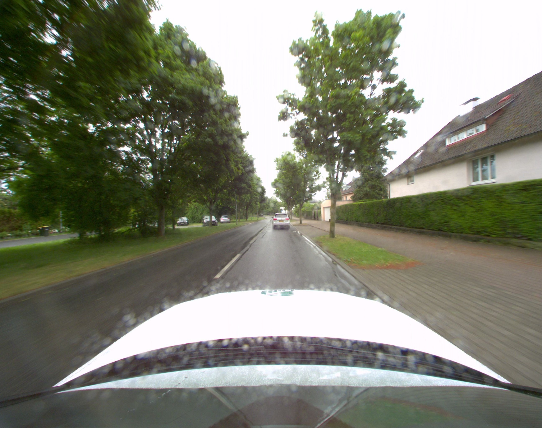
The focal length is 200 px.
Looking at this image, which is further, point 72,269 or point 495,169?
point 495,169

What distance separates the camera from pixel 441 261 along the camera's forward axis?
5288 mm

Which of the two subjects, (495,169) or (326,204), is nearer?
(495,169)

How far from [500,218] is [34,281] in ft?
43.1

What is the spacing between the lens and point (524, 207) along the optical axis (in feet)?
19.9

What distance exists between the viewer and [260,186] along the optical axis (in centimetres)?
5010

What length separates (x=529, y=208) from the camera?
5.95m

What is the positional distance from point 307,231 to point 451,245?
10.9 m

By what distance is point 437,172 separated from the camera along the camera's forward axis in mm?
16543

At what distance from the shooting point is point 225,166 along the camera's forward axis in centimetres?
1274

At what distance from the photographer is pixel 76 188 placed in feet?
44.2

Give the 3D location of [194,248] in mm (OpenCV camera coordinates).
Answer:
(-3722, 1621, 9383)

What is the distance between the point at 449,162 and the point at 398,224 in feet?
25.0

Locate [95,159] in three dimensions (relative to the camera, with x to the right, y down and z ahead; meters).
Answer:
(-8.27, -2.41, 9.37)

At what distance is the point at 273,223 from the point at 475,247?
49.5 ft

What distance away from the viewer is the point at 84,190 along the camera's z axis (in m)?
11.6

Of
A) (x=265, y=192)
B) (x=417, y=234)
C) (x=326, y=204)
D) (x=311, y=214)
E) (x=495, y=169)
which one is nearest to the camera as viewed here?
(x=417, y=234)

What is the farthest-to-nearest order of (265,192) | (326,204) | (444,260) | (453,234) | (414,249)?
(265,192)
(326,204)
(453,234)
(414,249)
(444,260)

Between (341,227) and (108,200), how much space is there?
17757 mm

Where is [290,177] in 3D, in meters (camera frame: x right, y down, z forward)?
(2.24, -4.75, 27.91)

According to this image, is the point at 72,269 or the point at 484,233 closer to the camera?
the point at 72,269

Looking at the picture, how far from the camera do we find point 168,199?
13.4m

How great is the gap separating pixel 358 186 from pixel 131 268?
29.1m
